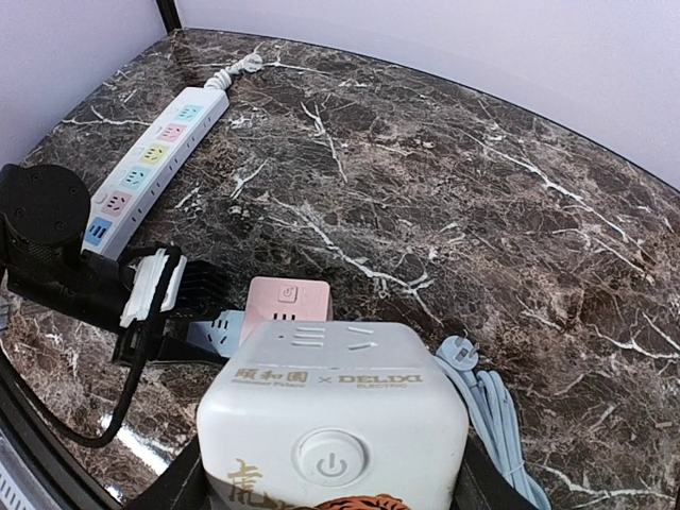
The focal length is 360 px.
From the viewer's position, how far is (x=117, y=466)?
0.267 metres

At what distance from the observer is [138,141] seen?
17.30 inches

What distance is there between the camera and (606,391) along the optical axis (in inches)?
11.10

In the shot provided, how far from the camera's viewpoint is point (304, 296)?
10.15 inches

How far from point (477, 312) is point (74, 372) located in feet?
1.396

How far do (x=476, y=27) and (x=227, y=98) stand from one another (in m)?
0.403

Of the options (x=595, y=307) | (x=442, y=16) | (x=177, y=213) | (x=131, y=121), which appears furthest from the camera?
(x=131, y=121)

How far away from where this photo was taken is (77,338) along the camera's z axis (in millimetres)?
332

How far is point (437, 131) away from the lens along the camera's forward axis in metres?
0.463

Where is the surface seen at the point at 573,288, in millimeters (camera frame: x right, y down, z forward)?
(269, 36, 341)

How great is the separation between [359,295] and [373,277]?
0.024 meters

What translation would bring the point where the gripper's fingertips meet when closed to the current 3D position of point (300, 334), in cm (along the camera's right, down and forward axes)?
(-0.9, -3.0, 0.8)

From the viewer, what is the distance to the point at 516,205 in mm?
397

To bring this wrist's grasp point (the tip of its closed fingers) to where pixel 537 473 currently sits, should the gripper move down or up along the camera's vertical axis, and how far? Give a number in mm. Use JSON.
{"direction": "down", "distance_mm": 145}

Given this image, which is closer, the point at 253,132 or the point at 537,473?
the point at 537,473

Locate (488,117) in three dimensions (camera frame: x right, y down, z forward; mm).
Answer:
(234, -205, 479)

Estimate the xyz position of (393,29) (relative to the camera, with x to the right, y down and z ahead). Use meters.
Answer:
(0.106, -0.378, 0.522)

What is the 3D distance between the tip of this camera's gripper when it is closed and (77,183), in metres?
0.207

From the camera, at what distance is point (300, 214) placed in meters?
0.401

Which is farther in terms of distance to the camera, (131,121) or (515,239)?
(131,121)

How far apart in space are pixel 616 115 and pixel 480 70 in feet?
0.778

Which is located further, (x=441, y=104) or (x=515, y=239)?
(x=441, y=104)

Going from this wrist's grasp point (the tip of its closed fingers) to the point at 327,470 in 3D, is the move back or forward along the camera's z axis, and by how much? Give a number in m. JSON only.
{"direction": "back", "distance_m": 0.031}

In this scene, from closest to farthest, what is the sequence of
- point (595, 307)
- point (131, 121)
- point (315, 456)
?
point (315, 456)
point (595, 307)
point (131, 121)

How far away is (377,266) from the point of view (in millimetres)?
365

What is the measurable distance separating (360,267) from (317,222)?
0.234 ft

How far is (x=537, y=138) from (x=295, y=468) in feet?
1.789
